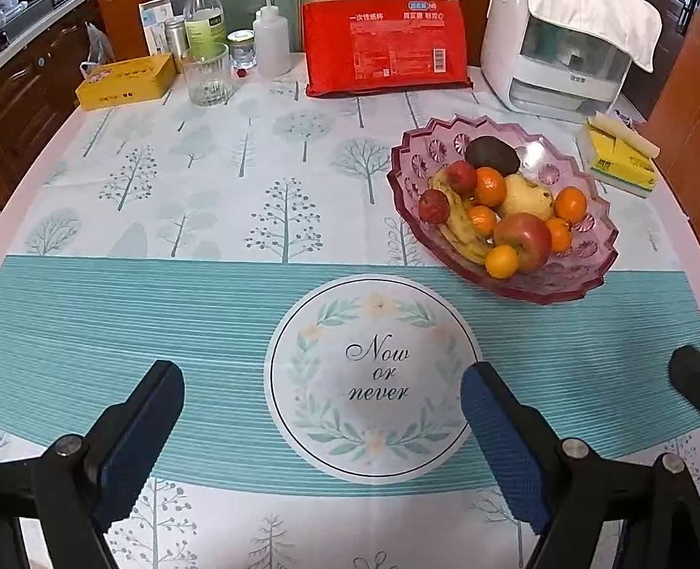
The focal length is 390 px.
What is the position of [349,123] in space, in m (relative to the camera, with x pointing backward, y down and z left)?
(-0.538, -0.236, -0.002)

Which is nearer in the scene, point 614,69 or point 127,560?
point 127,560

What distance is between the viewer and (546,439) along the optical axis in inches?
3.09

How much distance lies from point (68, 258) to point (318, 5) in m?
0.491

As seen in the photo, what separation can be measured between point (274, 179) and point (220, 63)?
24.4 cm

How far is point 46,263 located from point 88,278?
8.4cm

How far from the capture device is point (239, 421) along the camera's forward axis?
31.3 centimetres

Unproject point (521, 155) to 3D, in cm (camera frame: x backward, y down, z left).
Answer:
(-46.1, -16.7, -23.1)

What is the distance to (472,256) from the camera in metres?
0.386

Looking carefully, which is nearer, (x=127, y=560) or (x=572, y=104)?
(x=127, y=560)

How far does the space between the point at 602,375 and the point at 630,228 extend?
259 mm

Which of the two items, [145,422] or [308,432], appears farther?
[308,432]

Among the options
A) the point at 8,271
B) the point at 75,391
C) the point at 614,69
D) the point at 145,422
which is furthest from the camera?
the point at 614,69

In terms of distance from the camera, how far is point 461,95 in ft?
1.992

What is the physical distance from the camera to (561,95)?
1.810 feet

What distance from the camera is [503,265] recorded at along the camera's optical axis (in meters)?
0.358

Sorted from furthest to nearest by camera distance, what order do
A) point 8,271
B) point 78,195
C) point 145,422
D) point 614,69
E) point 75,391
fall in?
1. point 614,69
2. point 78,195
3. point 8,271
4. point 75,391
5. point 145,422

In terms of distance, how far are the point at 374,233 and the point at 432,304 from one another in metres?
0.104

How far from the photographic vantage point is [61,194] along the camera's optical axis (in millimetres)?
441

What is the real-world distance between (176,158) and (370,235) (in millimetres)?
295

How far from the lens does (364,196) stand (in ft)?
1.508

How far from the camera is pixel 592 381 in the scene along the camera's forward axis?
1.138 ft

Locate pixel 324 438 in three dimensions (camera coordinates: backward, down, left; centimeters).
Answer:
(-31.1, 13.1, 2.0)
